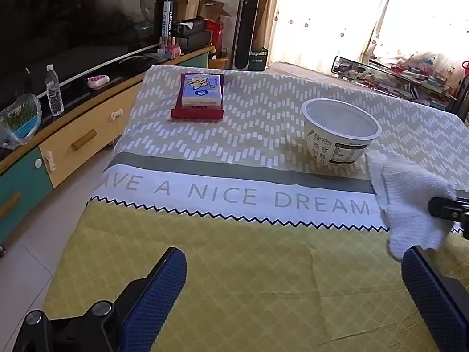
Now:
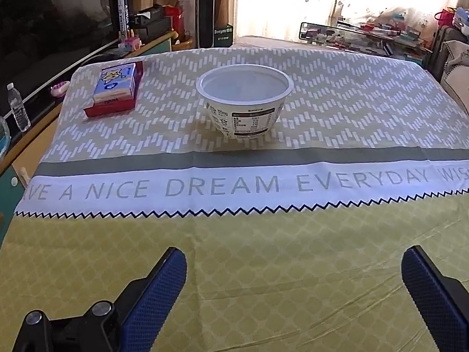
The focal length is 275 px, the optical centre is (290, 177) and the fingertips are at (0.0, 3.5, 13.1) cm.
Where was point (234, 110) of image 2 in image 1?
[338, 141]
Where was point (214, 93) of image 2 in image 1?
[321, 122]
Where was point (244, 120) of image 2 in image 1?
[343, 150]
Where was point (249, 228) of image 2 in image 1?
[351, 241]
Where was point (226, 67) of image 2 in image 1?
[320, 100]
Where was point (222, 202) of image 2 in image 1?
[325, 218]
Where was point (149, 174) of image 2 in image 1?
[254, 184]
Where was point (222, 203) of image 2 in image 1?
[326, 218]
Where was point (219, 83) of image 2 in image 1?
[322, 113]
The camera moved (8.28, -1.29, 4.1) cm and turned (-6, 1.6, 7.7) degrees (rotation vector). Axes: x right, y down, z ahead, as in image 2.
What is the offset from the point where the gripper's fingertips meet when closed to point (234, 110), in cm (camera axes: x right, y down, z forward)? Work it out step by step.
Same point in image 1: (338, 141)
Lens distortion: small
With the camera's turn undone = (338, 141) rotated by (6, -1.6, -7.7) degrees = (324, 106)
Parallax in x = 324 - 234 = 90 px
Pixels from centre = 324 - 290 = 34 px
Depth = (focal length * move right - pixels from centre * move ahead) / parallax = (275 * 8.28 - 34 * 4.1) / 90 = (2277 - 139.4) / 90 = 2137.6 / 90 = 23.8 cm
Right of the camera: about -5.1 cm
Down from the camera: about -6.0 cm
From the fingertips = (right, down, depth) - fingertips = (-5.1, -6.0, 23.8) - (0.0, 3.5, 13.1) = (-5.1, -9.5, 10.7) cm
Between the fingers? no
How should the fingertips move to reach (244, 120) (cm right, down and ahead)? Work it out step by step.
Same point in image 1: (343, 150)
Lens distortion: small
With the camera's turn undone = (343, 150) rotated by (6, -1.6, -7.7) degrees = (330, 114)
Parallax in x = 330 - 244 = 86 px
Pixels from centre = 330 - 290 = 40 px
Depth = (focal length * move right - pixels from centre * move ahead) / parallax = (275 * 8.28 - 40 * 4.1) / 86 = (2277 - 164) / 86 = 2113 / 86 = 24.6 cm
Right of the camera: about -4.2 cm
Down from the camera: about -5.3 cm
From the fingertips = (right, down, depth) - fingertips = (-4.2, -5.3, 24.6) - (0.0, 3.5, 13.1) = (-4.2, -8.8, 11.5) cm
Between the fingers? no
